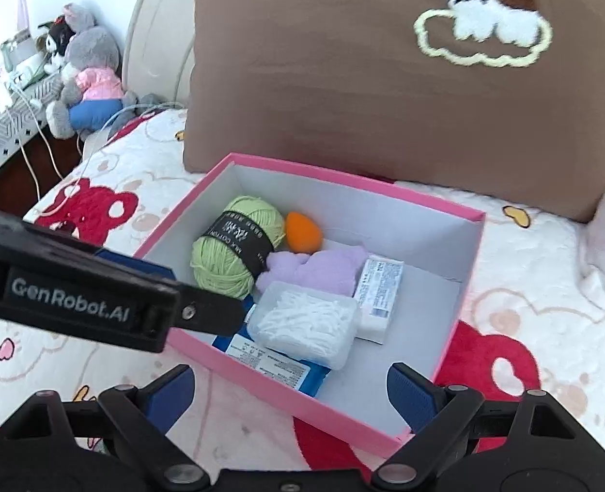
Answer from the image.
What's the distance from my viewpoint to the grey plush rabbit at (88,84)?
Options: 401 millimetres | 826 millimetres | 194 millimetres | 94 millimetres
826 millimetres
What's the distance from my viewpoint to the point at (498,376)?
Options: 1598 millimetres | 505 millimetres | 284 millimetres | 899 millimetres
284 millimetres
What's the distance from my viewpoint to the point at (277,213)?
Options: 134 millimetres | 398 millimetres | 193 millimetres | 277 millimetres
398 millimetres
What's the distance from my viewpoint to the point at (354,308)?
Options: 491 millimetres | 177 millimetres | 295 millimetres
295 millimetres
